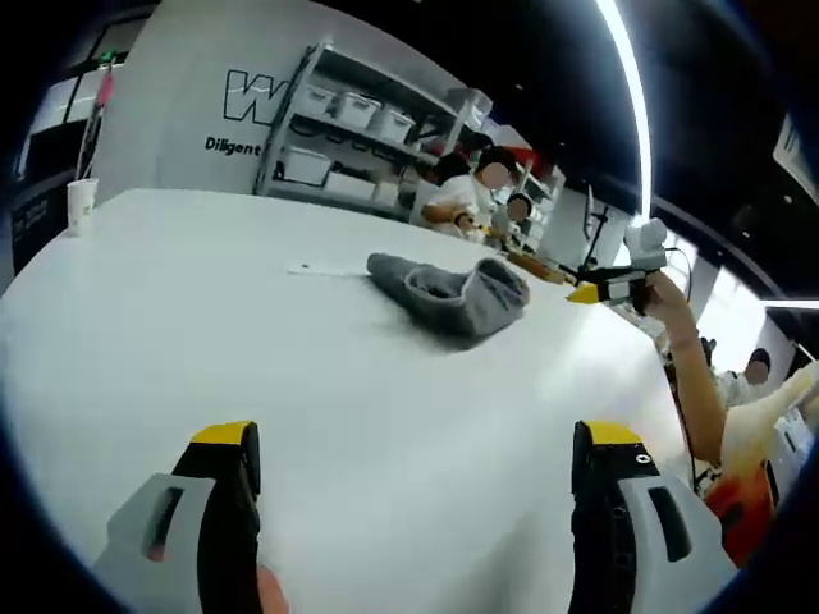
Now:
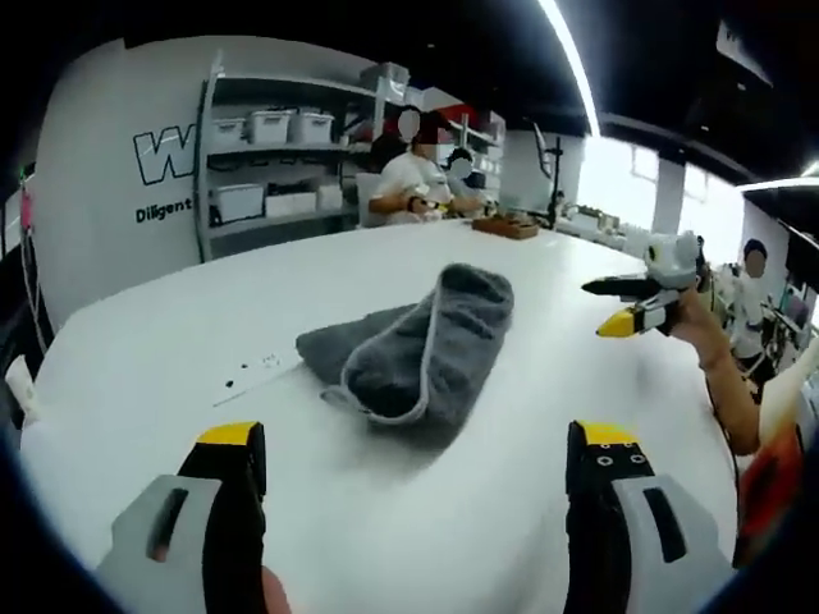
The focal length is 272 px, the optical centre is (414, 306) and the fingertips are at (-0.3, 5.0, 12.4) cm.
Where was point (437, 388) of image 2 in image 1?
[469, 303]
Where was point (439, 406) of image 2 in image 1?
[469, 315]
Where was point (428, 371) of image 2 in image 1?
[467, 291]
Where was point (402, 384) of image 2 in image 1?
[448, 291]
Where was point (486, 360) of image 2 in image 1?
[502, 319]
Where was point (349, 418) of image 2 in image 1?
[395, 310]
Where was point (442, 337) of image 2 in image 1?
[477, 284]
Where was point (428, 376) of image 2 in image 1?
[466, 292]
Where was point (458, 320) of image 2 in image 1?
[489, 285]
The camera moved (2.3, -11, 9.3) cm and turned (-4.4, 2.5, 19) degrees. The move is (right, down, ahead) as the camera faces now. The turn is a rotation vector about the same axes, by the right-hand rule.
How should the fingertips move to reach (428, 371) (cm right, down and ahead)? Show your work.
In image 1: (467, 291)
Lens distortion: small
With the camera's turn undone = (467, 291) rotated by (4.4, -2.5, -19) degrees = (444, 256)
Disparity in y = 256 - 371 = -115 px
Pixels from centre = 256 - 306 = -50 px
Depth = (focal length * move down - pixels from centre * move ahead) / disparity = (272 * (-11) - (-50) * 9.3) / (-115) = (-2992 - (-465)) / (-115) = -2527 / (-115) = 22.0 cm
Right of the camera ~ 1.1 cm
Down from the camera ~ 5.4 cm
From the fingertips = (right, down, depth) - fingertips = (1.1, 5.4, 22.0) - (-0.3, 5.0, 12.4) = (1.4, 0.4, 9.6) cm
Is that point where the fingertips would close? no
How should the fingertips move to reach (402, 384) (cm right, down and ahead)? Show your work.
In image 1: (448, 291)
Lens distortion: small
With the camera's turn undone = (448, 291) rotated by (4.4, -2.5, -19) degrees = (426, 262)
Disparity in y = 262 - 384 = -122 px
Pixels from centre = 262 - 306 = -44 px
Depth = (focal length * move down - pixels from centre * move ahead) / disparity = (272 * (-11) - (-44) * 9.3) / (-122) = (-2992 - (-409.2)) / (-122) = -2582.8 / (-122) = 21.2 cm
Right of the camera ~ -1.0 cm
Down from the camera ~ 6.2 cm
From the fingertips = (right, down, depth) - fingertips = (-1.0, 6.2, 21.2) - (-0.3, 5.0, 12.4) = (-0.7, 1.2, 8.8) cm
Is that point where the fingertips would close? no
